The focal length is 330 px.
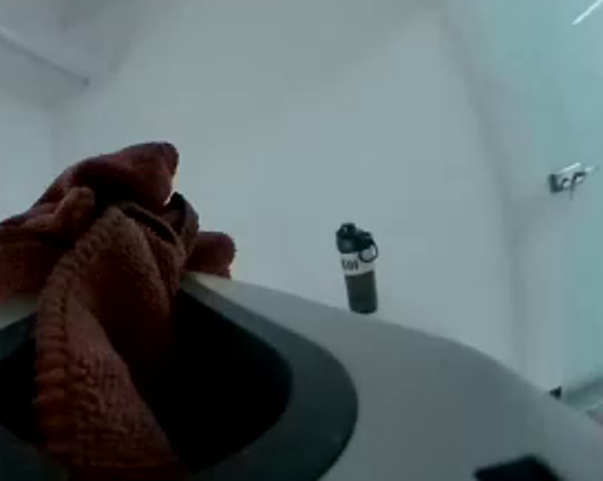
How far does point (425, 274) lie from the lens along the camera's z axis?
4.924 feet

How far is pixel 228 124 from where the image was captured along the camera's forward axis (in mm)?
1480

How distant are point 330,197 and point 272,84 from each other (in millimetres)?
556

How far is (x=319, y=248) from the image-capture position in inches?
59.49

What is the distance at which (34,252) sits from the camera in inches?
3.11

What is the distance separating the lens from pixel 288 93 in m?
1.435

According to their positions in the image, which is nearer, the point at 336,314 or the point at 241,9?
the point at 336,314

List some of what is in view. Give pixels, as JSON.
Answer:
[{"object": "rust-red knitted cloth", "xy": [100, 310]}]

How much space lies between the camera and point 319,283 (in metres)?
1.523

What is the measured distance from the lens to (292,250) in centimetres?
152.2

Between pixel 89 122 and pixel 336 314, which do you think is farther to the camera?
pixel 89 122

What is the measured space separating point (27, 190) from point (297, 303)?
1878 mm

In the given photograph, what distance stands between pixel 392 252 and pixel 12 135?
1.909 meters

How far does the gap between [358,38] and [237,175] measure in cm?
82.1

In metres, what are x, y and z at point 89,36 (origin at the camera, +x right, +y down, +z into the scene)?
(-1.219, -1.204, 1.464)

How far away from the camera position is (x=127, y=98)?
1502mm

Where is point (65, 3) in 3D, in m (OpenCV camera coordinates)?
(-1.497, -1.558, 1.444)
